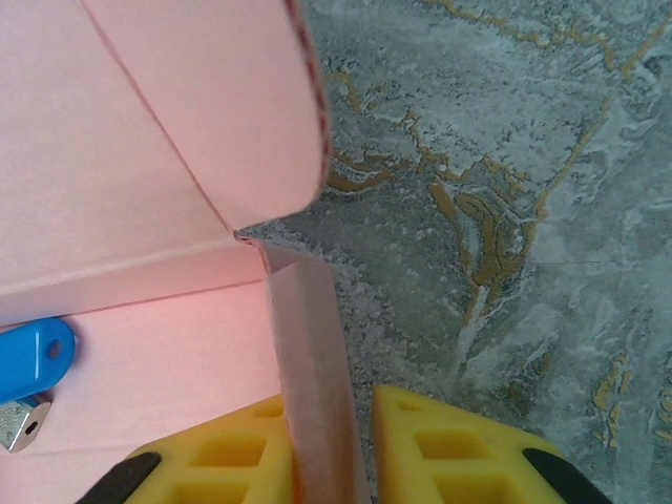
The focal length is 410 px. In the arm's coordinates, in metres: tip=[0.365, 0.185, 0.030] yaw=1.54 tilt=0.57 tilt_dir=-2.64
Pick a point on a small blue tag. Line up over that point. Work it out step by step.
Small blue tag: pixel (38, 349)
Where the gripper would land: (342, 407)
Gap right in the picture ≈ -0.090 m
Gap up in the picture ≈ 0.010 m
Picture right, in the arm's axes = (cos(yaw), sin(yaw)) = (cos(1.54), sin(1.54)) = (0.031, 1.000)
Picture up, in the arm's axes = (-sin(yaw), cos(yaw)) = (-1.000, 0.031)
Move = gap right · picture right + gap up · picture up = -0.090 · (0.031, 1.000) + 0.010 · (-1.000, 0.031) = (-0.013, -0.090) m
Goal = tip + move = (0.365, 0.185) + (-0.013, -0.090) = (0.352, 0.095) m
Distance to move = √((-0.013)² + (-0.090)²) = 0.091 m
Already lined up (within 0.02 m)? 0.091 ≥ 0.02, so no
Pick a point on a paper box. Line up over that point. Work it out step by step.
Paper box: pixel (192, 305)
Where the gripper would land: (342, 407)
Gap right in the picture ≈ -0.046 m
Gap up in the picture ≈ 0.023 m
Picture right, in the arm's axes = (cos(yaw), sin(yaw)) = (cos(1.54), sin(1.54)) = (0.031, 1.000)
Picture up, in the arm's axes = (-sin(yaw), cos(yaw)) = (-1.000, 0.031)
Move = gap right · picture right + gap up · picture up = -0.046 · (0.031, 1.000) + 0.023 · (-1.000, 0.031) = (-0.024, -0.045) m
Goal = tip + move = (0.365, 0.185) + (-0.024, -0.045) = (0.341, 0.140) m
Distance to move = √((-0.024)² + (-0.045)²) = 0.051 m
Already lined up (within 0.02 m)? 0.051 ≥ 0.02, so no
